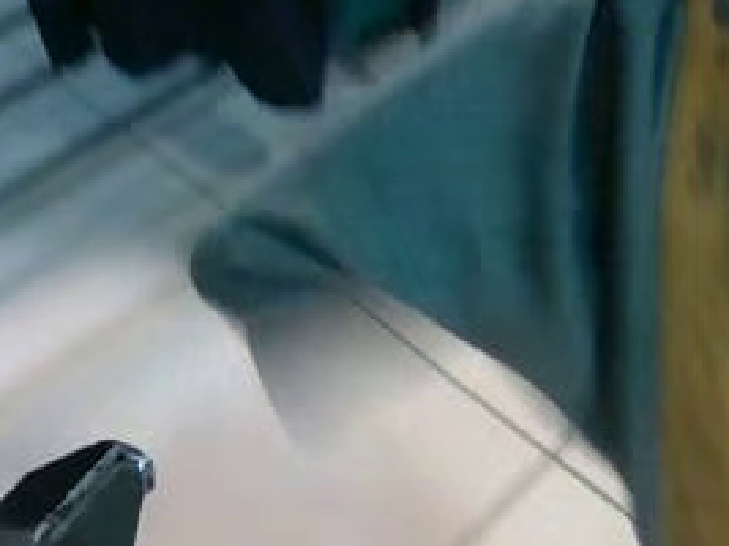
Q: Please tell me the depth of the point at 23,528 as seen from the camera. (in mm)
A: About 87 mm
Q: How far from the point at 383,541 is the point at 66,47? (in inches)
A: About 21.9 in
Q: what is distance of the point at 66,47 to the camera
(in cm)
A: About 107.8 cm
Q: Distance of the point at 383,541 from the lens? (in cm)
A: About 95.4 cm
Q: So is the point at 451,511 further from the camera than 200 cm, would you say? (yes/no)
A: No
